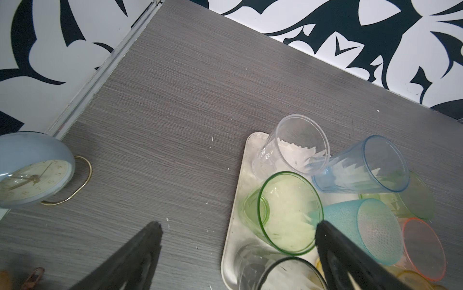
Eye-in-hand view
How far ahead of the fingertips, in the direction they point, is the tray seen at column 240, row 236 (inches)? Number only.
4.7
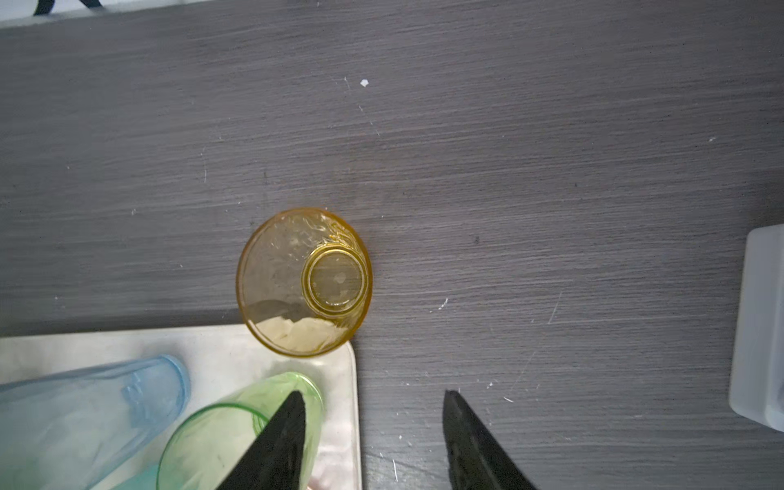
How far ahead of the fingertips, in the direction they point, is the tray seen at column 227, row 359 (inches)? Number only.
4.6
